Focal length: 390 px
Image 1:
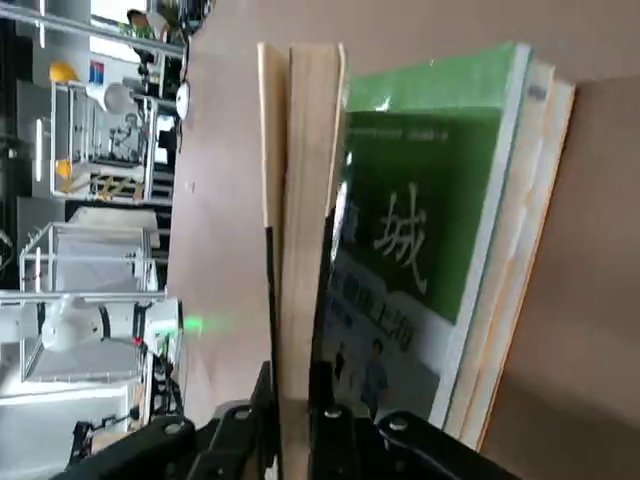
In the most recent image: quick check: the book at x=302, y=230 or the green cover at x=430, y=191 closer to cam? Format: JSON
{"result": "book"}
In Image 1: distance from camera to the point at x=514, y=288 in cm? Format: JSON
{"result_cm": 18.0}
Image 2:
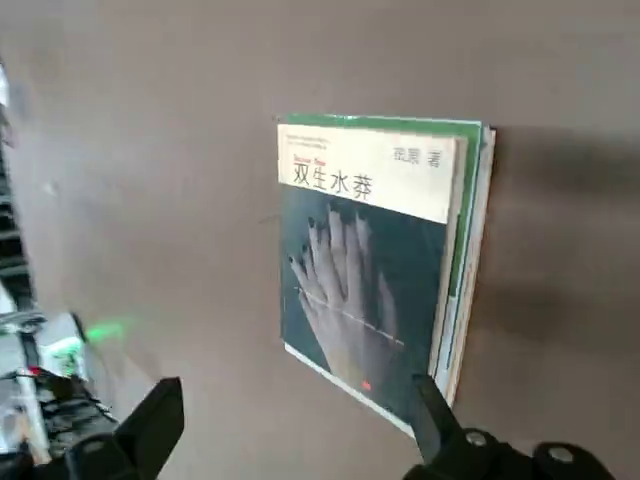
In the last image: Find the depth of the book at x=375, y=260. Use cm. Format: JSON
{"result_cm": 28.4}
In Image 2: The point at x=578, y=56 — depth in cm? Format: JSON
{"result_cm": 22.1}
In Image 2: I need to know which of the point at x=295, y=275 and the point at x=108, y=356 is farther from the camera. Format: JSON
{"result": "point at x=108, y=356"}
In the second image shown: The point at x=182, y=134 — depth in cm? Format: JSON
{"result_cm": 54.9}
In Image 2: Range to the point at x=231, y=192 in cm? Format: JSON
{"result_cm": 49.1}
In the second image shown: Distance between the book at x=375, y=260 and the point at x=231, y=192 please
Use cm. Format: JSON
{"result_cm": 26.9}
